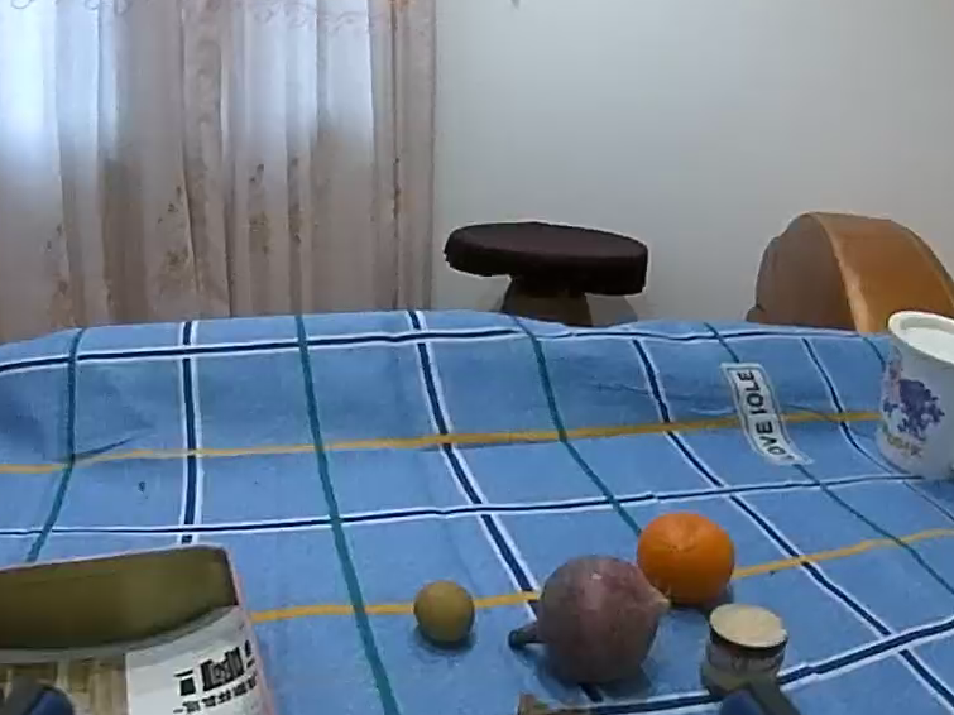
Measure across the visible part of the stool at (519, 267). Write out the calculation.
Real size ≈ 58.0 cm
Endpoints: (446, 257), (643, 285)
Size in pixels = √((643 − 446)² + (285 − 257)²) = 199 px
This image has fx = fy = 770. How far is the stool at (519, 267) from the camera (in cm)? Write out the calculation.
Distance from the camera = focal length × real size / size in pixels = 770 × 58.0 / 199 = 224.4 cm
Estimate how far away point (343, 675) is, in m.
0.295
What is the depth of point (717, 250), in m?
2.380
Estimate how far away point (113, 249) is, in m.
1.373
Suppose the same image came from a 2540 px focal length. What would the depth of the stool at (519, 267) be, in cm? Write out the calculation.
Distance from the camera = focal length × real size / size in pixels = 2540 × 58.0 / 199 = 740.3 cm
